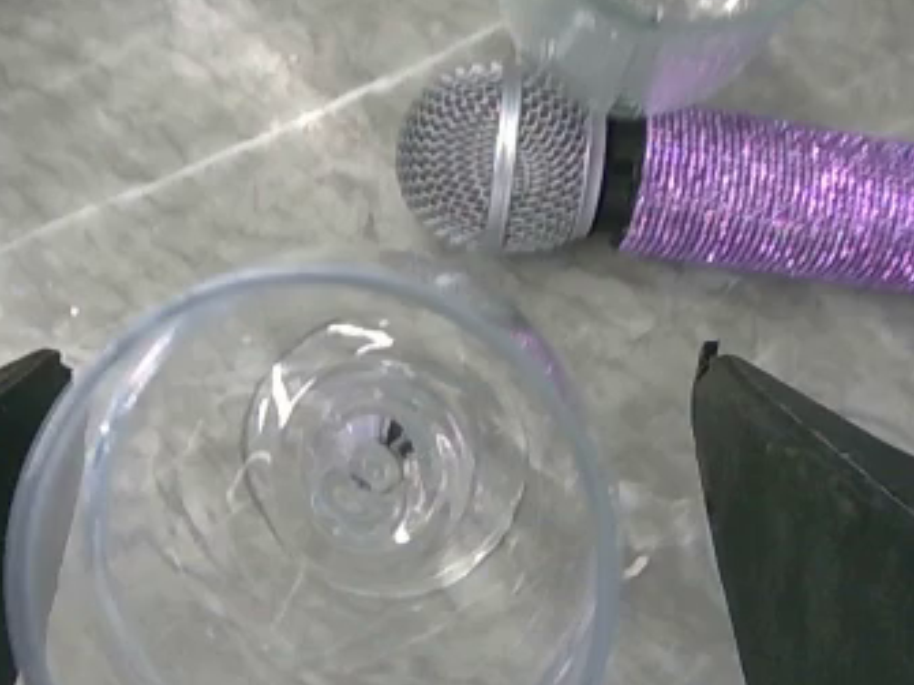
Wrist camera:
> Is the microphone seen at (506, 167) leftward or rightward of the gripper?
It's right for the microphone seen at (506, 167).
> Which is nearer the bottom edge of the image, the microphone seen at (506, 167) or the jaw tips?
The jaw tips are nearer the bottom of the image than the microphone seen at (506, 167).
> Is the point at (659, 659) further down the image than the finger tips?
Yes.
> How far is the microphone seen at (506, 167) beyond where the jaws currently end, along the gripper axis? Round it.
4 inches along the approach axis.
